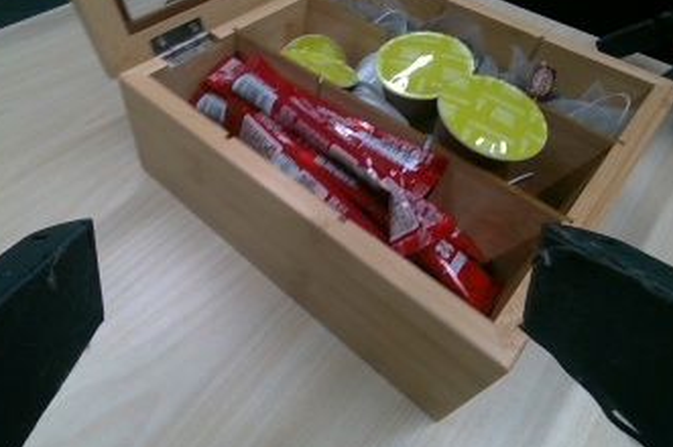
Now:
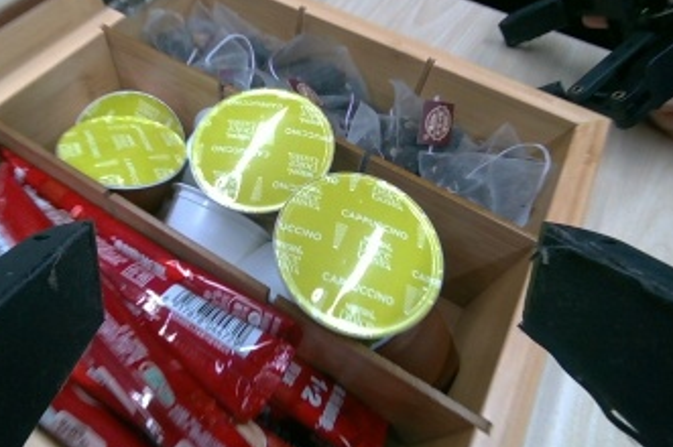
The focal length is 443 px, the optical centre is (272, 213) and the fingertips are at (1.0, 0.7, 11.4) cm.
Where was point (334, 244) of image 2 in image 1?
[477, 108]
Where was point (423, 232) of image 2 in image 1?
[535, 114]
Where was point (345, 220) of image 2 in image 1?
[484, 98]
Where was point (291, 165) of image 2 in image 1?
[444, 74]
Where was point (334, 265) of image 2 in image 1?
[477, 117]
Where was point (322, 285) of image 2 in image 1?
[468, 126]
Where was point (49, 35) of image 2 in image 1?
out of view
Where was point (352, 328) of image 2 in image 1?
[487, 150]
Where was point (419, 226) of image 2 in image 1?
[532, 111]
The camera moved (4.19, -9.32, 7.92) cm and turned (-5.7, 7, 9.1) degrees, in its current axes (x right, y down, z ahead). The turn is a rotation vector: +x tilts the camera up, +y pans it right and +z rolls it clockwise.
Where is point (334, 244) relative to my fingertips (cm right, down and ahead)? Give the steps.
In image 1: (477, 108)
Lens distortion: small
With the camera's turn undone = (477, 108) rotated by (5.7, -7, -9.1) degrees = (398, 39)
Shift in y = 39 − 244 = -205 px
Pixels from centre = 39 − 213 = -174 px
Depth = (focal length × move down − pixels from centre × move ahead) ÷ shift = (443 × (-9.32) − (-174) × 7.92) ÷ (-205) = (-4128.76 − (-1378.08)) ÷ (-205) = -2750.68 ÷ (-205) = 13.4 cm
Right of the camera = (x − centre x) × depth ÷ focal length = (334 − 272) × 13.4 ÷ 443 = 1.9 cm
Down from the camera = (y − centre y) × depth ÷ focal length = (244 − 213) × 13.4 ÷ 443 = 0.9 cm
From the fingertips = (right, down, depth) − fingertips = (1.9, 0.9, 13.4) − (1.0, 0.7, 11.4) = (0.9, 0.2, 2.0) cm
Would the fingertips close on that exact spot? no
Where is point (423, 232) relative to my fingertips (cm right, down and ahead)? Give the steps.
In image 1: (535, 114)
Lens distortion: small
With the camera's turn undone = (535, 114) rotated by (5.7, -7, -9.1) degrees = (452, 39)
Shift in y = 39 − 232 = -193 px
Pixels from centre = 39 − 213 = -174 px
Depth = (focal length × move down − pixels from centre × move ahead) ÷ shift = (443 × (-9.32) − (-174) × 7.92) ÷ (-193) = (-4128.76 − (-1378.08)) ÷ (-193) = -2750.68 ÷ (-193) = 14.3 cm
Right of the camera = (x − centre x) × depth ÷ focal length = (423 − 272) × 14.3 ÷ 443 = 4.9 cm
Down from the camera = (y − centre y) × depth ÷ focal length = (232 − 213) × 14.3 ÷ 443 = 0.6 cm
From the fingertips = (right, down, depth) − fingertips = (4.9, 0.6, 14.3) − (1.0, 0.7, 11.4) = (3.9, -0.1, 2.9) cm
Would the fingertips close on that exact spot? no
